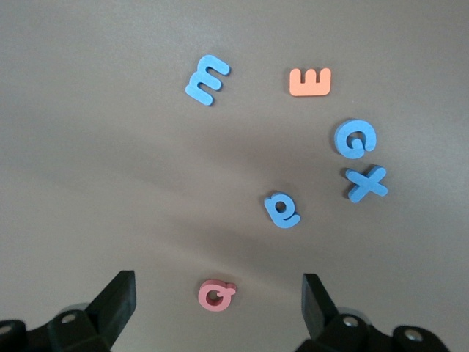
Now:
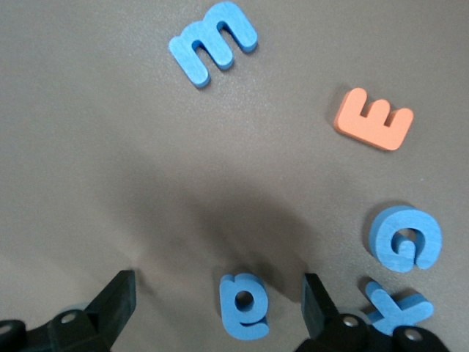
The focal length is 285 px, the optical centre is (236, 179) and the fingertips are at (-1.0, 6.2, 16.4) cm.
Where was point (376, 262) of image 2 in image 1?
[344, 158]
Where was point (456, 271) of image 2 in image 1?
[390, 144]
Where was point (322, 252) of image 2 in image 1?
[313, 165]
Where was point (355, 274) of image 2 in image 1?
[337, 169]
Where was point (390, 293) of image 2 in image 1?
[360, 172]
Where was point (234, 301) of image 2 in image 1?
[275, 209]
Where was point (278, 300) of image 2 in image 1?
[300, 200]
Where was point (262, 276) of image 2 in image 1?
[286, 191]
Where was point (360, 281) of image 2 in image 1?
[341, 172]
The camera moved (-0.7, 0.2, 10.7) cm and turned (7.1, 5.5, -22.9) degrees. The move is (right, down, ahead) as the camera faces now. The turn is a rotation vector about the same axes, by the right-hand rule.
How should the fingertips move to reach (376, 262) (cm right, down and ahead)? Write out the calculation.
In image 1: (344, 158)
Lens distortion: small
Corrected for the turn = (344, 158) rotated by (-7.1, -5.5, 22.9) degrees = (308, 230)
Parallax in x = 308 - 376 = -68 px
Pixels from centre = 308 - 236 = 72 px
Depth = (focal length · move right - pixels from centre · move ahead) / parallax = (285 · (-0.7) - 72 · 10.7) / (-68) = (-199.5 - 770.4) / (-68) = -969.9 / (-68) = 14.3 cm
Right of the camera = (x - centre x) · depth / focal length = (376 - 236) · 14.3 / 285 = 7.0 cm
Down from the camera = (y - centre y) · depth / focal length = (262 - 179) · 14.3 / 285 = 4.2 cm
Offset = (right, down, depth) - fingertips = (7.0, 4.2, 14.3) - (-1.0, 6.2, 16.4) = (8.0, -2.0, -2.1) cm
Would closing now pinch that exact spot? no
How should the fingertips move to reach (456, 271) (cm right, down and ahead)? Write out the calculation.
In image 1: (390, 144)
Lens distortion: small
Corrected for the turn = (390, 144) rotated by (-7.1, -5.5, 22.9) degrees = (352, 234)
Parallax in x = 352 - 456 = -104 px
Pixels from centre = 352 - 236 = 116 px
Depth = (focal length · move right - pixels from centre · move ahead) / parallax = (285 · (-0.7) - 116 · 10.7) / (-104) = (-199.5 - 1241.2) / (-104) = -1440.7 / (-104) = 13.9 cm
Right of the camera ≈ 10.9 cm
Down from the camera ≈ 4.5 cm
Offset = (right, down, depth) - fingertips = (10.9, 4.5, 13.9) - (-1.0, 6.2, 16.4) = (11.9, -1.7, -2.5) cm
Would closing now pinch that exact spot? no
